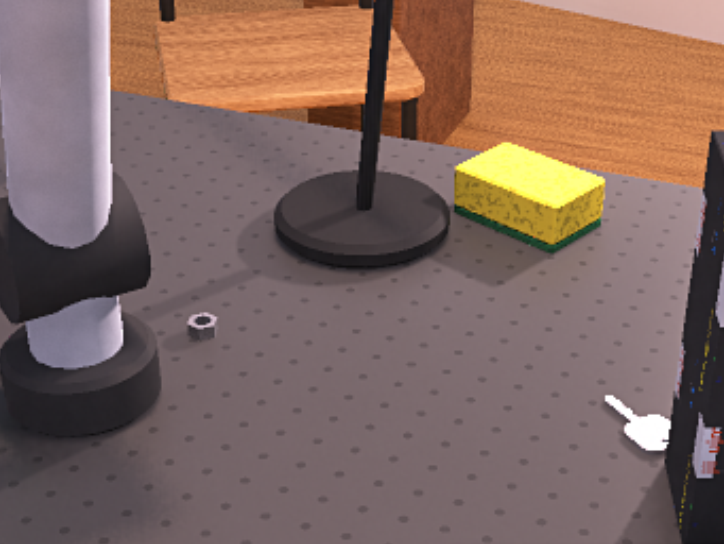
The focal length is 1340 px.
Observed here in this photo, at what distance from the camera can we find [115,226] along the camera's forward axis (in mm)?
690

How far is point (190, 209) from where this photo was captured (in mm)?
950

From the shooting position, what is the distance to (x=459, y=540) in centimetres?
64.6

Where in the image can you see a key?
(642, 430)

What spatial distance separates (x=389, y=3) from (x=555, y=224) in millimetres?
182

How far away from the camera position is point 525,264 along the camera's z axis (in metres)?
0.879

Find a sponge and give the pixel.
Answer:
(529, 196)

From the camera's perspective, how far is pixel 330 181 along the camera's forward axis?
3.103 feet

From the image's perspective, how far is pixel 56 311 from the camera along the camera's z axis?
69.8 cm

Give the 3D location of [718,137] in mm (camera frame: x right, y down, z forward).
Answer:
(159, -60, 593)

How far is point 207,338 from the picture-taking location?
31.69 inches

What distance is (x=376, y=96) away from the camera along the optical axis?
0.853 meters

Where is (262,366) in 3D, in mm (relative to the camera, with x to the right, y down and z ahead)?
(-58, 55, 780)
